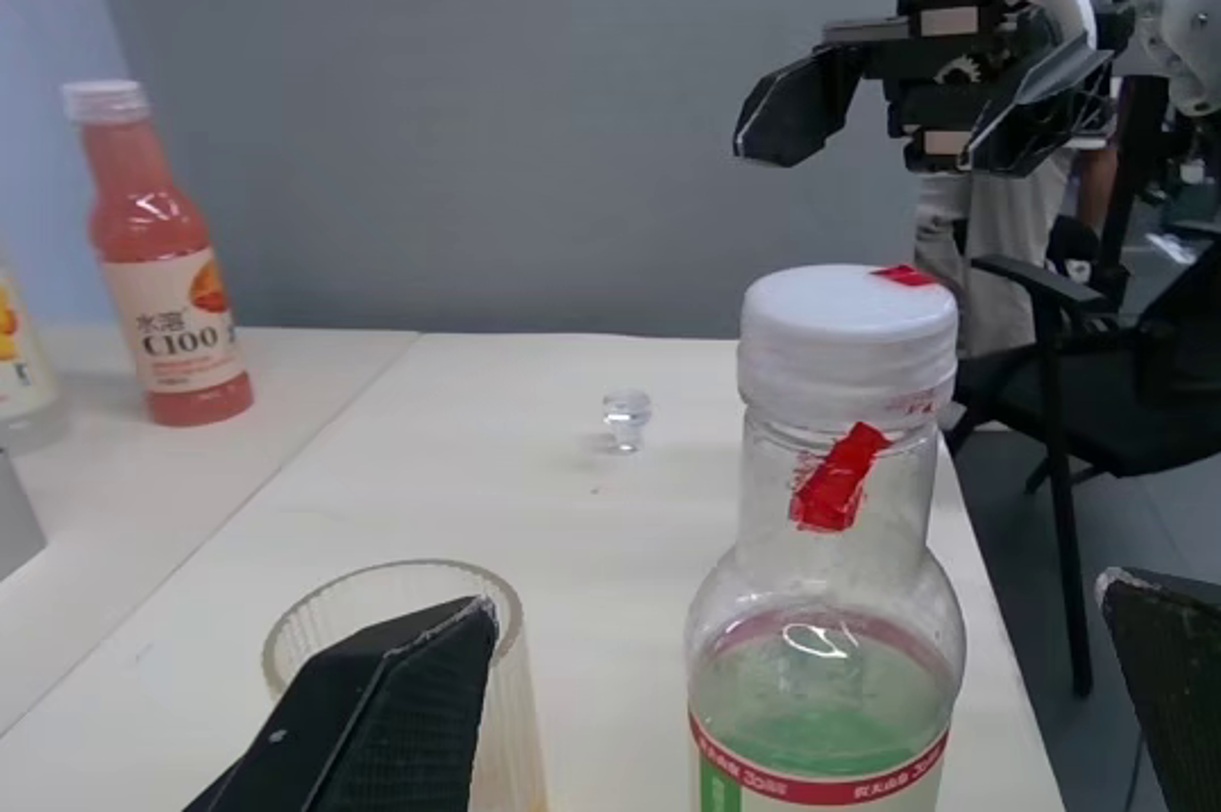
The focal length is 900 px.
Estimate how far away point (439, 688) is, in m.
0.08
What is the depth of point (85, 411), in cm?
57.6
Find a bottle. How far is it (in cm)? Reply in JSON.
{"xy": [824, 627], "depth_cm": 18.2}
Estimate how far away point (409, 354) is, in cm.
66.9
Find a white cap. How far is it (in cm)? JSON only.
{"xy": [845, 348], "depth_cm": 14.9}
